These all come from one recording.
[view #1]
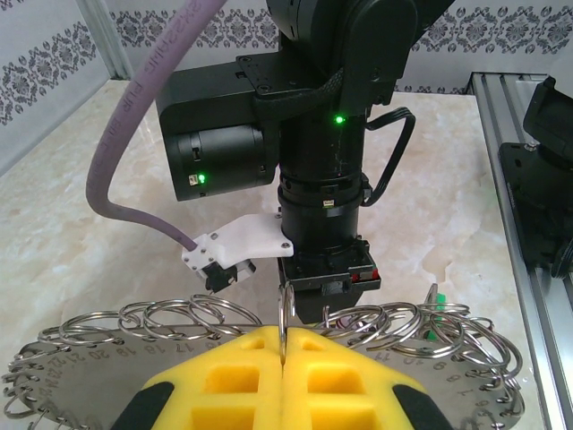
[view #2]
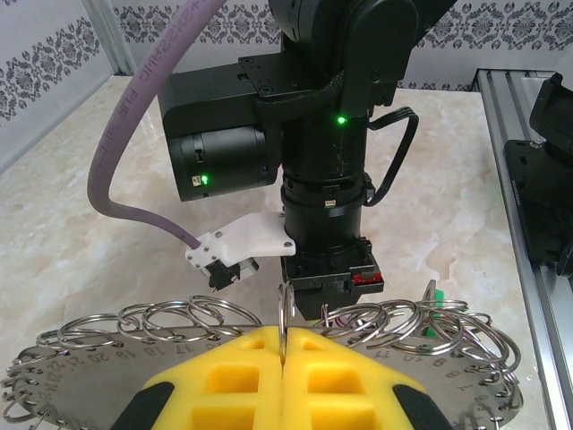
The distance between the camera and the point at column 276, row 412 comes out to 5.6 cm.
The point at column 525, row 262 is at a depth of 35.5 cm.
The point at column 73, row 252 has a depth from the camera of 41.9 cm.
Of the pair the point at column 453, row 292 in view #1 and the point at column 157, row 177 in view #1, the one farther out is the point at column 157, row 177 in view #1.
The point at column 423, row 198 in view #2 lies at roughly 42.5 cm from the camera.
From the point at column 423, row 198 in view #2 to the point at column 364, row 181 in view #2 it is 22.1 cm.
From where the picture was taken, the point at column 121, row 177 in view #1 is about 51.2 cm away.
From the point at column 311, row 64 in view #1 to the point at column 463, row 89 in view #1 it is 58.7 cm.
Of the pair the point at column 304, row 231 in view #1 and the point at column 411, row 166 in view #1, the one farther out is the point at column 411, row 166 in view #1.
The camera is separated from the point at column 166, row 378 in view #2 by 6.6 cm.
